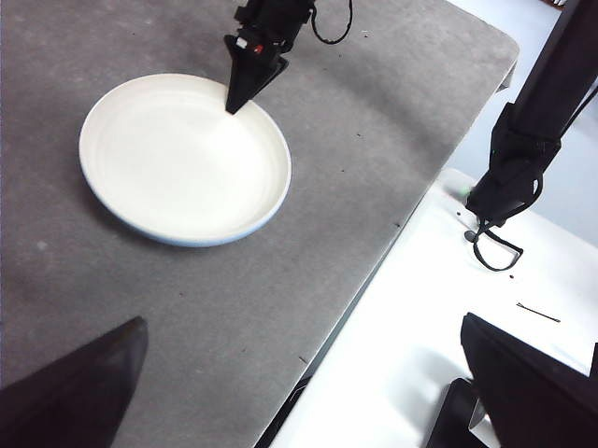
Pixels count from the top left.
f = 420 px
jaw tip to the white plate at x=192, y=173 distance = 403 mm.
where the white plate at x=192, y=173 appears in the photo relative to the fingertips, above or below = Above.
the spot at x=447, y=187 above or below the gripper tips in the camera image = Above.
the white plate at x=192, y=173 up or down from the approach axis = Down.
